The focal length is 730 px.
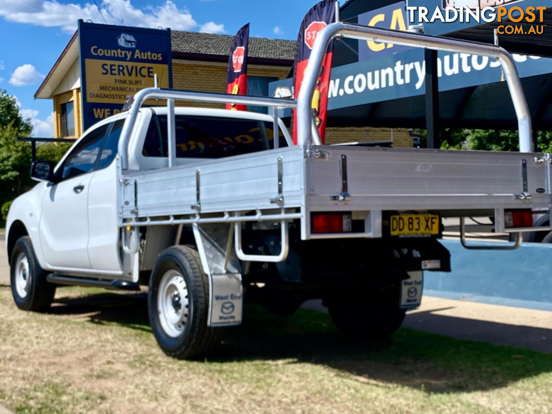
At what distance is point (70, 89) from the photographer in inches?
1275

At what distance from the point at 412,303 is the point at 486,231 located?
10.9 meters

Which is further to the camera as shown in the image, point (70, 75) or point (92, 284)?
point (70, 75)

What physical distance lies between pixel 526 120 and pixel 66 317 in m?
5.24

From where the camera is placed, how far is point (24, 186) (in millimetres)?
33978

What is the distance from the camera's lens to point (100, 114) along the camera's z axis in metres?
13.0

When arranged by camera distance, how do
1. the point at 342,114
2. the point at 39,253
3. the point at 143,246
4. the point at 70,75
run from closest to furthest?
the point at 143,246 < the point at 39,253 < the point at 342,114 < the point at 70,75

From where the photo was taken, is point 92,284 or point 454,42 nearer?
point 454,42

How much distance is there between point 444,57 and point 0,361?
30.2ft

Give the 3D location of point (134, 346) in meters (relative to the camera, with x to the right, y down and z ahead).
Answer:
(-1.22, 1.21, 6.31)

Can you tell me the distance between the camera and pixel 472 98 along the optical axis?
51.7 feet

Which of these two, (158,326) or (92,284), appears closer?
(158,326)

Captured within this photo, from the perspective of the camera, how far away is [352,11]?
2834 cm

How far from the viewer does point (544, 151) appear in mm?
32834

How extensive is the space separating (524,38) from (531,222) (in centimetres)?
472

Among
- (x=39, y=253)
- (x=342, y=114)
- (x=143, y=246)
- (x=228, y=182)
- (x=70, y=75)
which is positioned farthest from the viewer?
(x=70, y=75)

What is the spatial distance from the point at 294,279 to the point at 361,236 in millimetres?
787

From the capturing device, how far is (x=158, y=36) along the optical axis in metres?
13.8

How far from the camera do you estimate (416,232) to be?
17.1 ft

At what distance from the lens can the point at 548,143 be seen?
108ft

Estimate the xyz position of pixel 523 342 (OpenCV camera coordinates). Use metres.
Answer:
(2.21, 1.21, 6.50)

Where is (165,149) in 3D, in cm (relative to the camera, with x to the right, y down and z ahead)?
(-104, -54, 689)

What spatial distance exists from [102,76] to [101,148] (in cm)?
619
